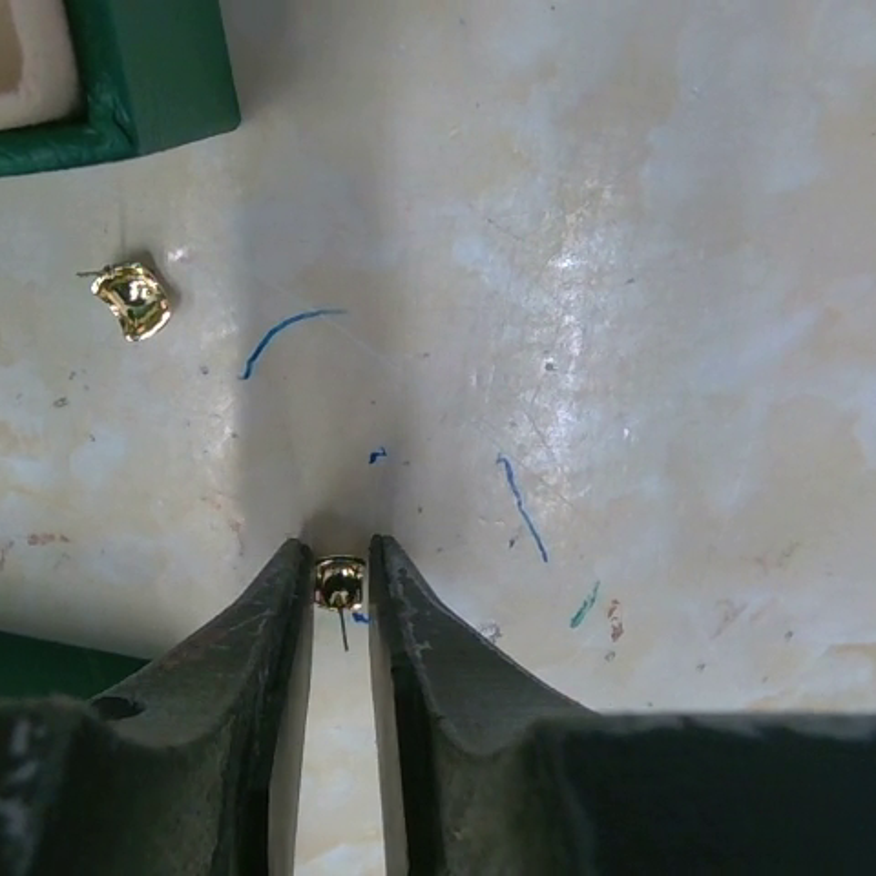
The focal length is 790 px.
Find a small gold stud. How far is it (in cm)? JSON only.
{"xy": [126, 287], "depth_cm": 12.7}
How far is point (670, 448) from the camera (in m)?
0.141
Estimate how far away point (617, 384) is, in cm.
13.7
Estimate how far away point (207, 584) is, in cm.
15.4
